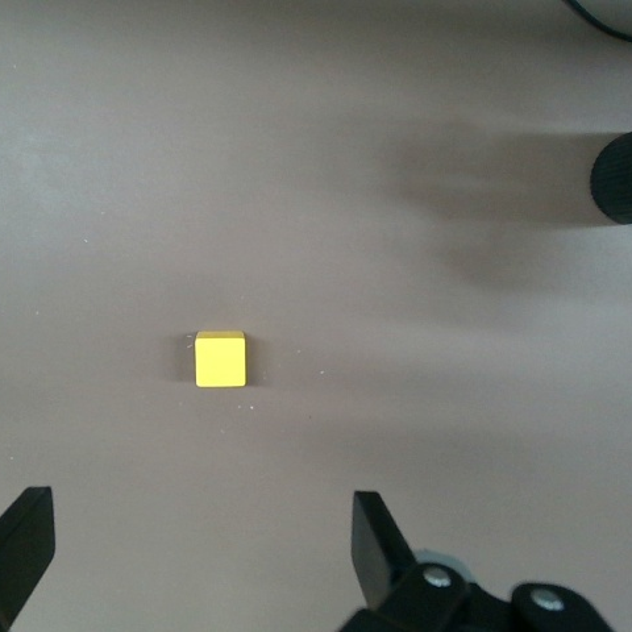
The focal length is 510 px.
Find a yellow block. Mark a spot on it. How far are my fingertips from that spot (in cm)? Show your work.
Where the fingertips would meet: pixel (208, 503), depth ≈ 16.4 cm
Yellow block: pixel (219, 349), depth ≈ 51.0 cm
Ahead = object depth − fingertip depth = 51.0 − 16.4 = 34.6 cm
Right of the fingertips ≈ -1.2 cm
Down from the fingertips ≈ -2.8 cm
Total distance = √(ahead² + right² + down²) = √(34.6² + (-1.2)² + (-2.8)²) = 34.7 cm
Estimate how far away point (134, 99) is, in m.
0.52
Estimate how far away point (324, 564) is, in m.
0.60
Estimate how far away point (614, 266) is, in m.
0.55
